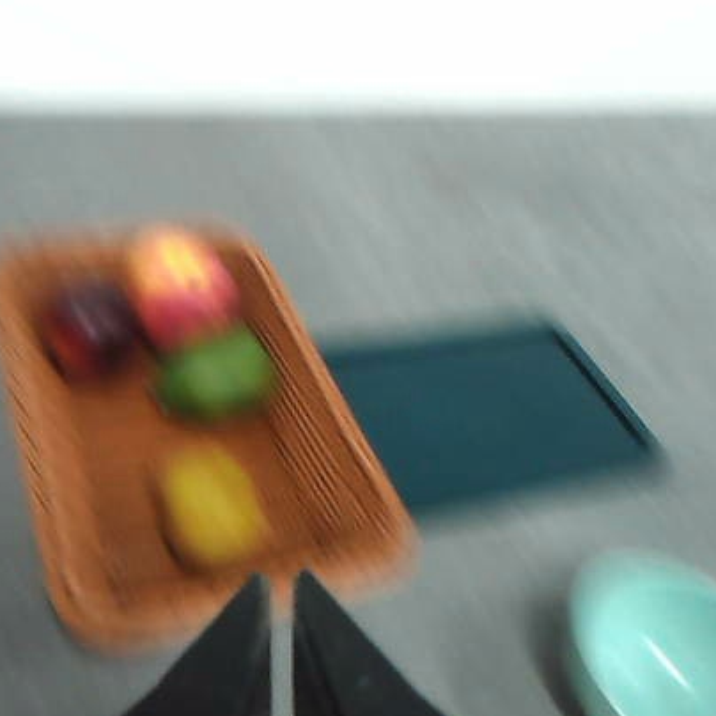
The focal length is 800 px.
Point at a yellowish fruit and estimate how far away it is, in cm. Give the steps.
Position in the image: (213, 505)
Edges: (189, 449), (232, 566)
Apparent size = √((232 - 189)² + (566 - 449)²) = 125 px
Real size ≈ 7.1 cm
Depth = focal length · real size / apparent size = 800 · 7.1 / 125 = 45.4 cm
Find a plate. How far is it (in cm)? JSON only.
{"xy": [482, 412], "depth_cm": 60.6}
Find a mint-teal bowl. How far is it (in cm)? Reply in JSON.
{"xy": [695, 677], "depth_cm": 46.8}
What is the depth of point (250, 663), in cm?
9.4
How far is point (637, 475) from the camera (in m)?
0.59
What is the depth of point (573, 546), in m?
0.54
